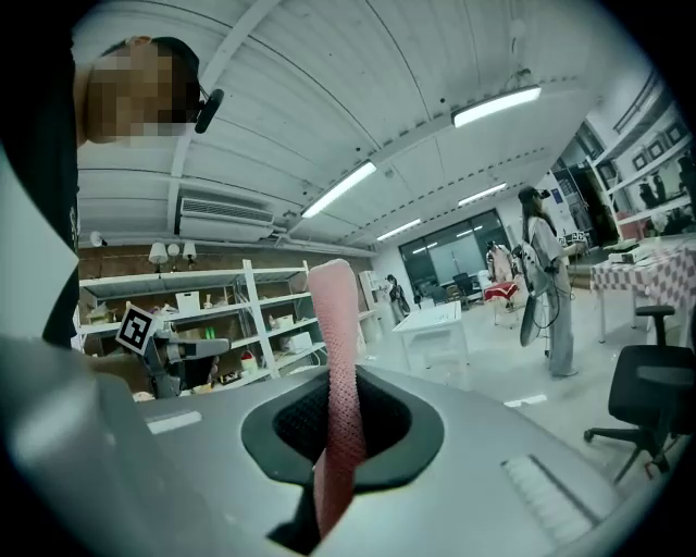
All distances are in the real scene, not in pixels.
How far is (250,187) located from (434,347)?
2.787 metres

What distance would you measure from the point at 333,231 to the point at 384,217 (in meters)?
1.309

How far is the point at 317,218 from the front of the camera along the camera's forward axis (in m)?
3.105

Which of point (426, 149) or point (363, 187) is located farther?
point (363, 187)

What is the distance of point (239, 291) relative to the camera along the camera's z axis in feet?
7.471

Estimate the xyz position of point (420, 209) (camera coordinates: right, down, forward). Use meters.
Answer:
(1.670, -1.699, 3.447)

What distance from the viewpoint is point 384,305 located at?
4830 millimetres

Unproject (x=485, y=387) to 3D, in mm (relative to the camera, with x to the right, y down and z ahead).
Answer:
(1288, 989, 1112)

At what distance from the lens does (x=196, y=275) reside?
144.8cm

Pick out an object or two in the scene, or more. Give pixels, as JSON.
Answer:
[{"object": "cloth", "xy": [335, 358]}]

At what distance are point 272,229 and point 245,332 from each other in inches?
65.91

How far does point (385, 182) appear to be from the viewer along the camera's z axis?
2512 mm

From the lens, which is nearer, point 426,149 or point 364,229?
point 426,149

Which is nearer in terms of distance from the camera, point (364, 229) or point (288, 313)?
point (288, 313)

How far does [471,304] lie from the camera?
402.5 cm

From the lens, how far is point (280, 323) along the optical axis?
217.2 cm

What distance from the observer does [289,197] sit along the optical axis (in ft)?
7.495

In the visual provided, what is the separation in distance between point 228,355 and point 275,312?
1.027 metres
